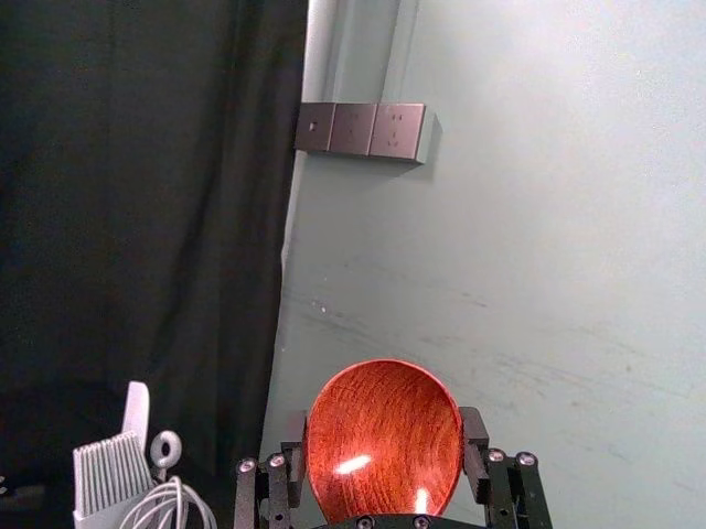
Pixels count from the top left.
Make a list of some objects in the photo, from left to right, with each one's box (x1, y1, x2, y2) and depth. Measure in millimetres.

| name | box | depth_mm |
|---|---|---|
| black curtain | [0, 0, 307, 485] | 713 |
| wall power socket | [296, 102, 435, 163] | 690 |

